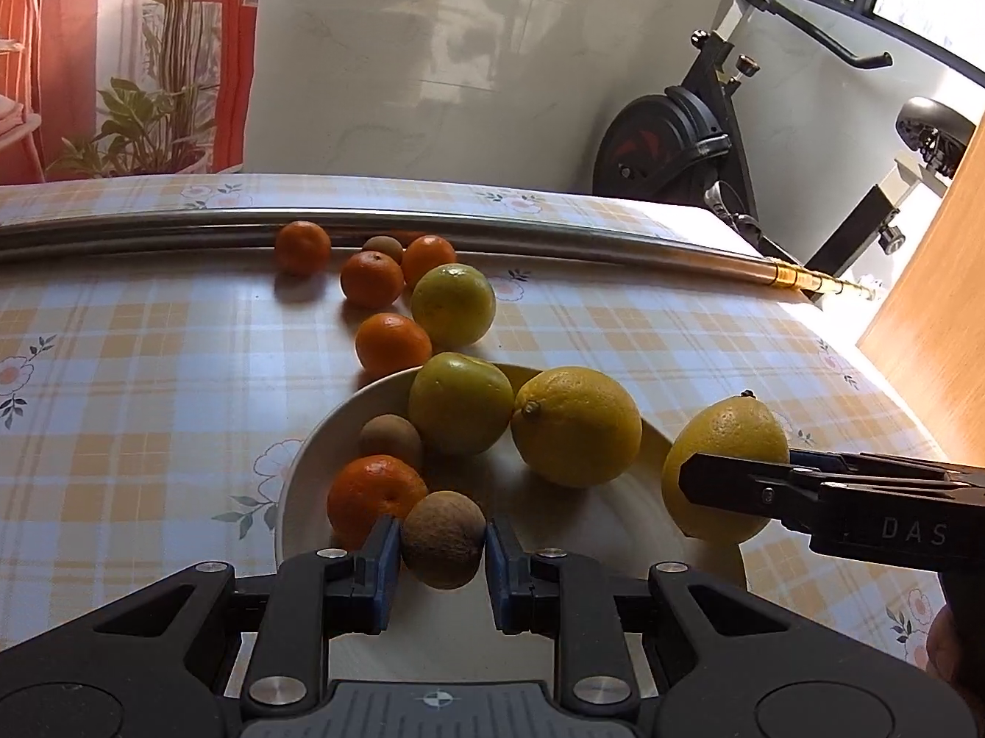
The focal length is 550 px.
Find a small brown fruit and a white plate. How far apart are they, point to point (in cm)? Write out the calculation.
Small brown fruit: at (443, 533), depth ≈ 13.4 cm
White plate: at (439, 636), depth ≈ 19.0 cm
Gap across the image ≈ 5.4 cm
Depth gap = 19.0 - 13.4 = 5.6 cm
Distance = sqrt(gap across the image^2 + depth gap^2) = sqrt(5.4^2 + 5.6^2) = 7.8 cm
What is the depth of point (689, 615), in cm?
7.2
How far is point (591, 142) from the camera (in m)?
1.490
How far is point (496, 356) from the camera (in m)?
0.322
